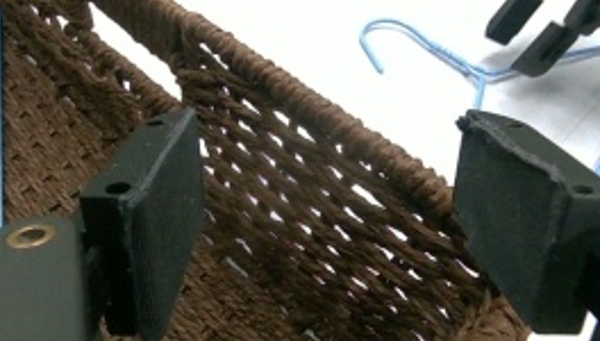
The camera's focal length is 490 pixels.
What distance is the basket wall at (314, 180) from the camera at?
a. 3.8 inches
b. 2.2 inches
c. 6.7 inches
c

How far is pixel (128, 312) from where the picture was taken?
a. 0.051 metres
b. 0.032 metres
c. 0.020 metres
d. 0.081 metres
d

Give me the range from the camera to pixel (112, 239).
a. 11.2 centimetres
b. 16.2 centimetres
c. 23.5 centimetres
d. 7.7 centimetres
d

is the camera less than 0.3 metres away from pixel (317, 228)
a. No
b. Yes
b

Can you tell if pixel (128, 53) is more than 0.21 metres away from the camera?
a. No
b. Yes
b

